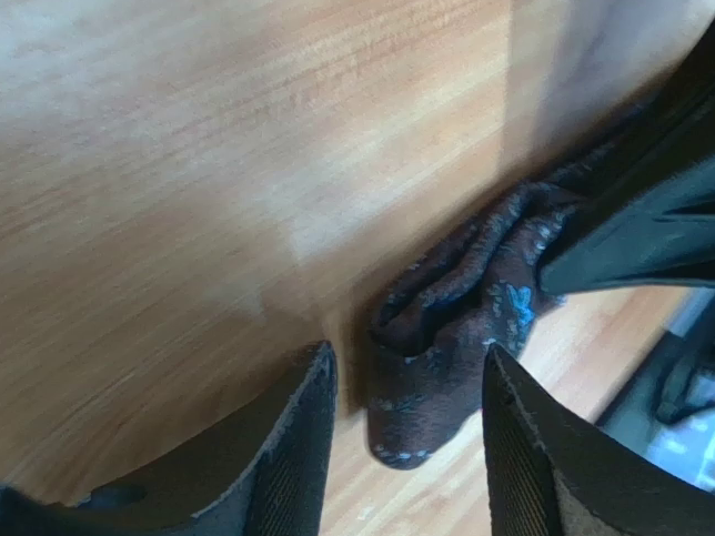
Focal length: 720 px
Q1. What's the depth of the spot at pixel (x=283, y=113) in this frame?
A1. around 4.7 in

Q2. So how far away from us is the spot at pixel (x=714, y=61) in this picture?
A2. around 6.3 in

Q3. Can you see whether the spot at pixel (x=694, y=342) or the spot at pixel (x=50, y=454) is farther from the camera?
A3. the spot at pixel (x=694, y=342)

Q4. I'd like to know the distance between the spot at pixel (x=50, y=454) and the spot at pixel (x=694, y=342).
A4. around 16.9 in

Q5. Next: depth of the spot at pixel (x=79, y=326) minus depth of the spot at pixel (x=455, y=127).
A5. around -2.1 in

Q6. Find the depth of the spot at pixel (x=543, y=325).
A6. around 9.8 in

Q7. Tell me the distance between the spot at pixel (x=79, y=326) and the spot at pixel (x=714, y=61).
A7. around 5.7 in

